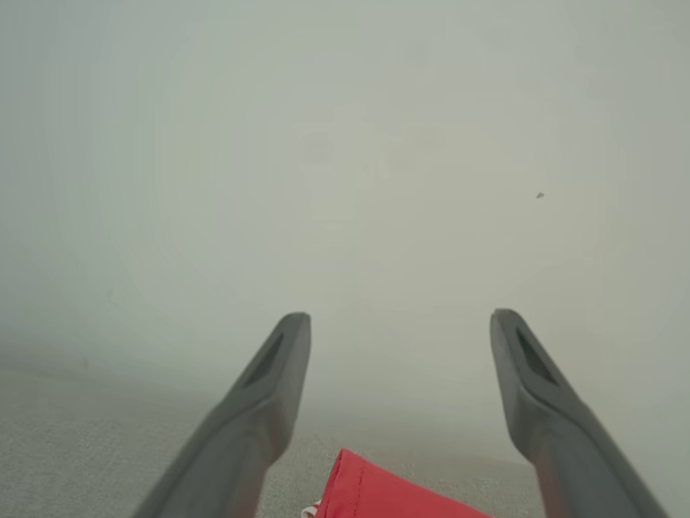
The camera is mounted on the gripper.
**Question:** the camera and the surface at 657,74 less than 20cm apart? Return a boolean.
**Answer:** False

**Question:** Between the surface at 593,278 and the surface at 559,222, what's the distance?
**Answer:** Approx. 6.8cm

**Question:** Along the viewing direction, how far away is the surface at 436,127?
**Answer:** Approx. 38.7cm

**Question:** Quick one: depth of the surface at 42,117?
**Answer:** Approx. 43.0cm

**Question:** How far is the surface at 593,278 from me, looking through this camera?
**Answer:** Approx. 40.3cm

